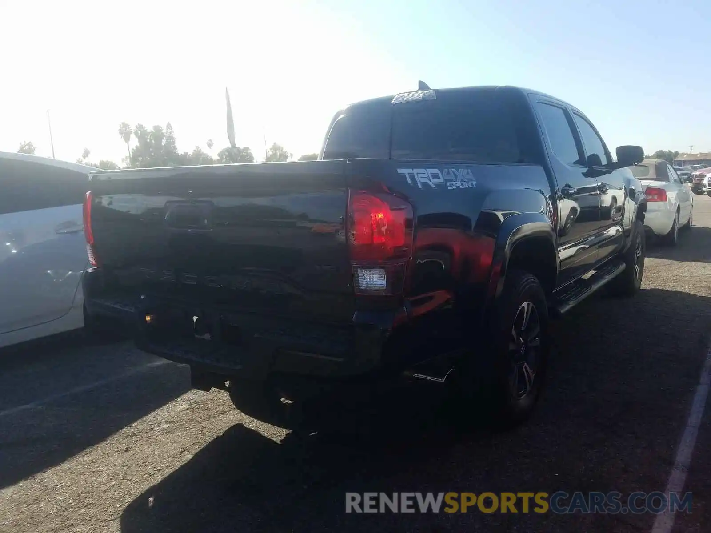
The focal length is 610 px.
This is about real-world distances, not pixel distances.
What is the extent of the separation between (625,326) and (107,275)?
14.0 feet

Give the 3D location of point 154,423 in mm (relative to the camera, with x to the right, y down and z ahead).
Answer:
(-1203, 944, 3645)

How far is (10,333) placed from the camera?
179 inches

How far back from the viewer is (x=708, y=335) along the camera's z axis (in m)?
4.99

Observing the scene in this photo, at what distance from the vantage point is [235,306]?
2754 millimetres

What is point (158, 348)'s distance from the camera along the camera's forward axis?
9.80ft

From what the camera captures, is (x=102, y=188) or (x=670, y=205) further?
(x=670, y=205)

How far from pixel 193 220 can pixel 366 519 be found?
154cm

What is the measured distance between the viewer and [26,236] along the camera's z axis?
4637 mm

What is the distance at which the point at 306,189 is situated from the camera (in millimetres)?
2459

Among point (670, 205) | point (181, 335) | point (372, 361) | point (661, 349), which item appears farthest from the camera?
point (670, 205)

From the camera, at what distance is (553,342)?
5.00m

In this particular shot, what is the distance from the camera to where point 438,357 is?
263 cm

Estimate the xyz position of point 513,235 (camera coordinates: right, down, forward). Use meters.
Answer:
(0.81, -0.16, 3.10)

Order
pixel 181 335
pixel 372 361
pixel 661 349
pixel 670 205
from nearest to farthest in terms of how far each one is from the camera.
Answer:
pixel 372 361
pixel 181 335
pixel 661 349
pixel 670 205

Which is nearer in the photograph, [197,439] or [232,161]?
[197,439]

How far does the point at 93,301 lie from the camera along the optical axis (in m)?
3.37

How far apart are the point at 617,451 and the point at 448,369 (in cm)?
110

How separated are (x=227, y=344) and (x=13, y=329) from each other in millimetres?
2680

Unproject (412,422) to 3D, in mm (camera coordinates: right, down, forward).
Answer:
(328, 902, 3520)

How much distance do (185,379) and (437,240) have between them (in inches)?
100

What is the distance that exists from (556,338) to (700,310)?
1757 mm
